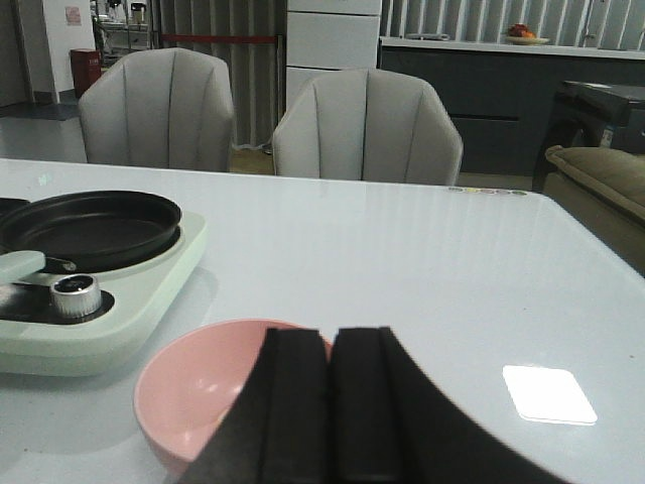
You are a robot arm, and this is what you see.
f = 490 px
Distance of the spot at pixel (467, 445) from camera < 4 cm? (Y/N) N.
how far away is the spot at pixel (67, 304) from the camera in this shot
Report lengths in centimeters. 36.0 cm.
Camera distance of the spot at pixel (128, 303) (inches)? 15.3 in.
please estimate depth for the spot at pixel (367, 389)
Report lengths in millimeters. 91 mm.
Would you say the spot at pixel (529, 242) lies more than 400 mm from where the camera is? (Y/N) Y.
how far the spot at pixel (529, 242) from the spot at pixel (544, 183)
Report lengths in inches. 44.0 in.
